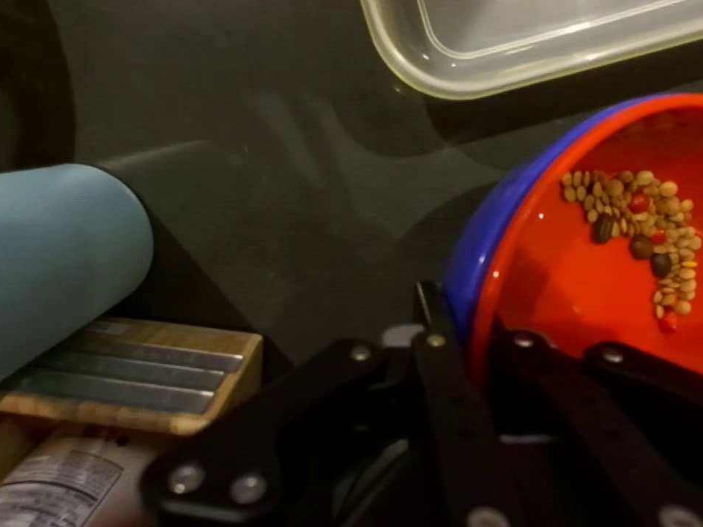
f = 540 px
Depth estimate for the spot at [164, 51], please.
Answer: approximately 24.7 centimetres
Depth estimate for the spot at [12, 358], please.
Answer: approximately 18.5 centimetres
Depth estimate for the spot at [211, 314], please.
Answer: approximately 28.1 centimetres
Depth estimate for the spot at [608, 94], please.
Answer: approximately 23.5 centimetres
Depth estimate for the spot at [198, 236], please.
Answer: approximately 27.0 centimetres
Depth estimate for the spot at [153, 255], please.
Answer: approximately 27.5 centimetres
